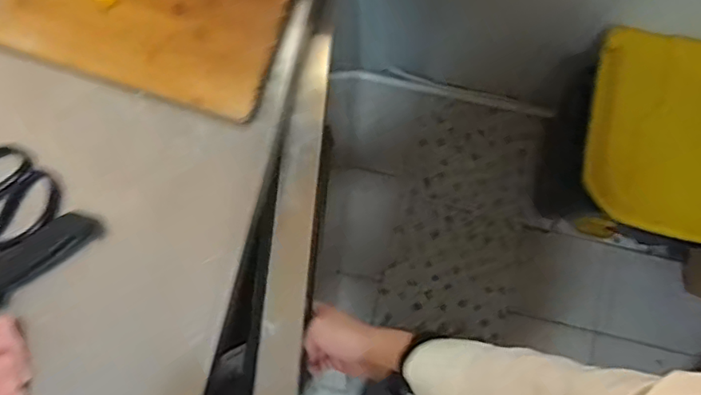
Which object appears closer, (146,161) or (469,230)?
(146,161)

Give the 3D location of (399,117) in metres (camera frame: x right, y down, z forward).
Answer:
(0.130, -0.209, 1.449)

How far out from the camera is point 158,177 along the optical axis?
2.005ft

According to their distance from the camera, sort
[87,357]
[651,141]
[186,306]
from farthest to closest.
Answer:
[651,141]
[186,306]
[87,357]

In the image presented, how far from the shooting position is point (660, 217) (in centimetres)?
89.2

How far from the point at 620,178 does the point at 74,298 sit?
0.79 meters

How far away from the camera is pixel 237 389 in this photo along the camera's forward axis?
23.33 inches

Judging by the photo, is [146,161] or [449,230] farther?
[449,230]

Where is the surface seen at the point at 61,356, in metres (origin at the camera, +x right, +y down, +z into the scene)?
(-0.270, 0.147, 0.553)

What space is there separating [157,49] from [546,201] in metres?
1.01

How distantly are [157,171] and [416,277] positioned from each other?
0.82 meters

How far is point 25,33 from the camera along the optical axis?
0.59 metres

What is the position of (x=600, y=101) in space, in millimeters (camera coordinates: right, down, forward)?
(414, -158, 903)

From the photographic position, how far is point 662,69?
2.887 feet

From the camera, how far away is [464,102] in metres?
1.37

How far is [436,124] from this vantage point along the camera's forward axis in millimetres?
1332

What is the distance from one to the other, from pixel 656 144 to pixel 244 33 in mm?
694

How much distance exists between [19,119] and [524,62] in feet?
3.13

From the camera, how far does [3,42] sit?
0.58 meters

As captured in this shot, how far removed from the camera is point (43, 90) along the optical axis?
1.910 feet

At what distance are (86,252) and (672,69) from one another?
883 mm

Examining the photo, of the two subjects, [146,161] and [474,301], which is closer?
[146,161]

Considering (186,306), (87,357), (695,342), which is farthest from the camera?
(695,342)
